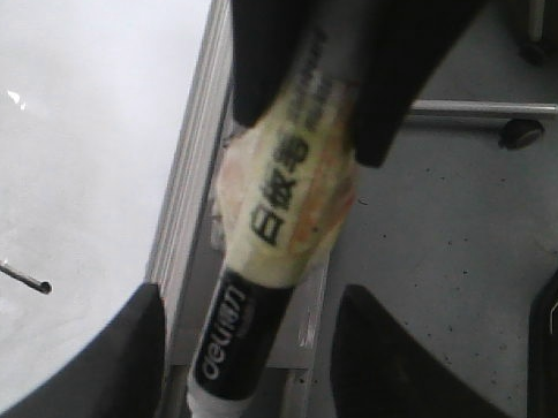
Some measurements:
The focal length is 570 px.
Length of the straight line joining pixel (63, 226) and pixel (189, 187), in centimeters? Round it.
My estimate is 6 cm.
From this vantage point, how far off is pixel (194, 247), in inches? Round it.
Pixel (194, 247) sits about 10 in away.
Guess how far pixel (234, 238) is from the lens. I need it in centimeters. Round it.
Looks like 11 cm.
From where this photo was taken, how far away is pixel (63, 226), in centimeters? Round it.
It's roughly 23 cm from the lens.
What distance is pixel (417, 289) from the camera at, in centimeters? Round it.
Approximately 105 cm.
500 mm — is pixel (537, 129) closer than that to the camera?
Nope
